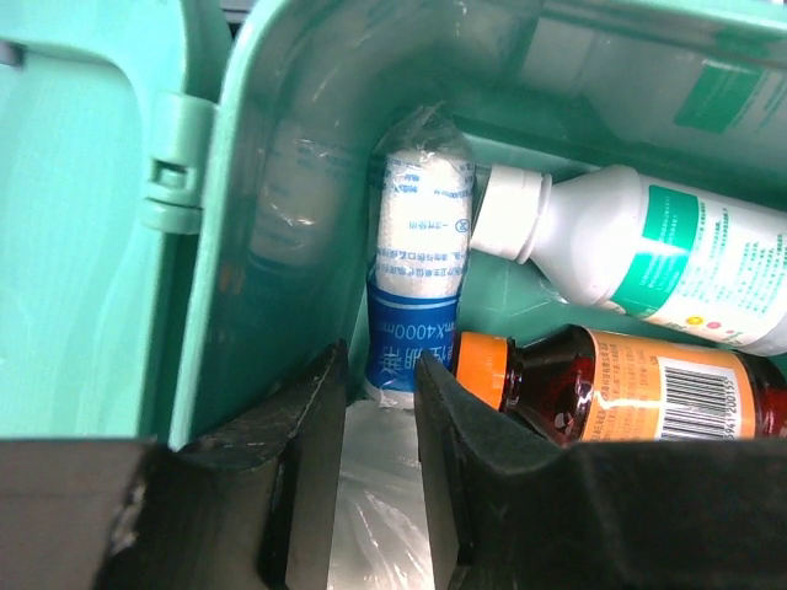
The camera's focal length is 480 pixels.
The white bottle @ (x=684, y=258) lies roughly 91 mm from the fingertips.
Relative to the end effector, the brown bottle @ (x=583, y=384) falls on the right.
